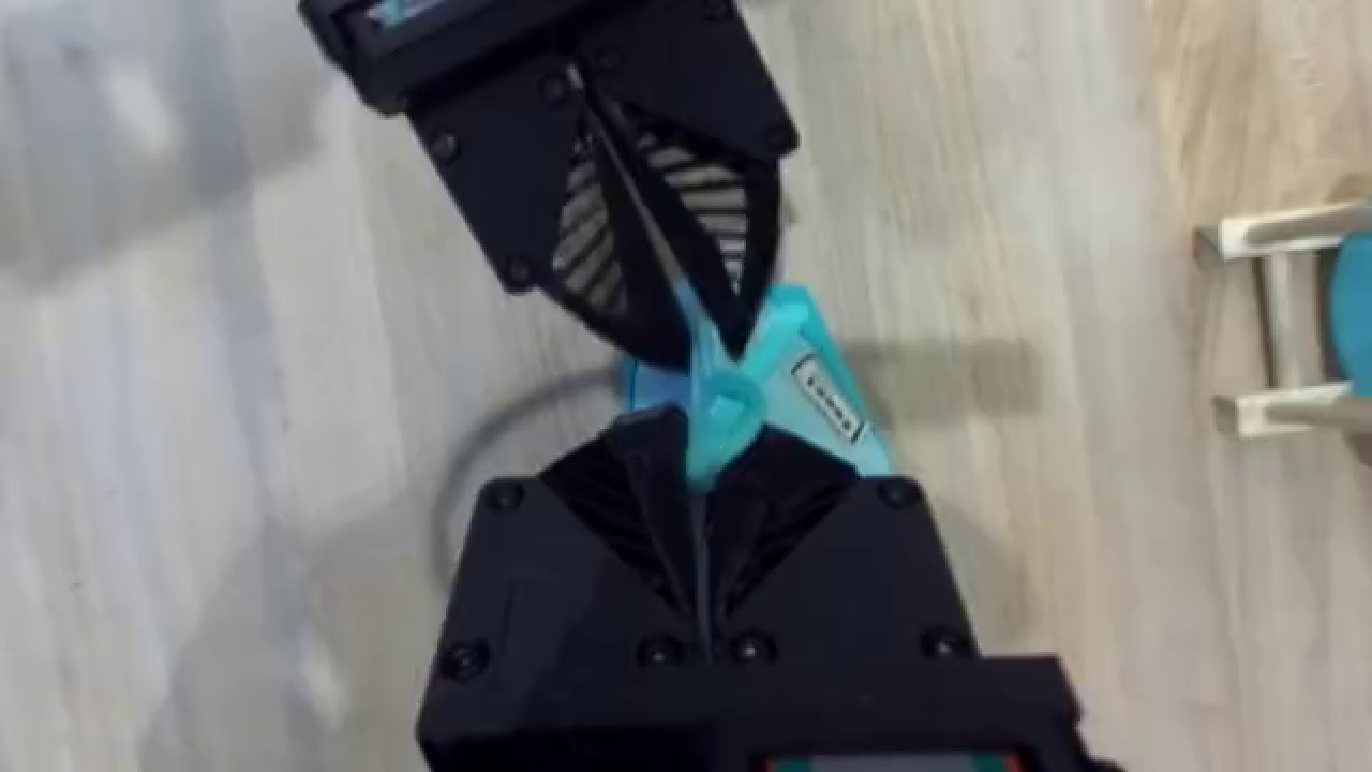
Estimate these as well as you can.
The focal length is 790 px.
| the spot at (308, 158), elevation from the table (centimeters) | 0.0 |
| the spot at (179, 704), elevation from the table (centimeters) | 0.0 |
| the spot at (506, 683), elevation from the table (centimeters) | 22.0 |
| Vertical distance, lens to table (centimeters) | 31.6 |
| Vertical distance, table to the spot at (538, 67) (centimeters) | 11.7 |
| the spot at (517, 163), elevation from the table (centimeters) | 11.6 |
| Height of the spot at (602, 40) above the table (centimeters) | 11.7 |
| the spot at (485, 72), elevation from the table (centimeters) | 12.2 |
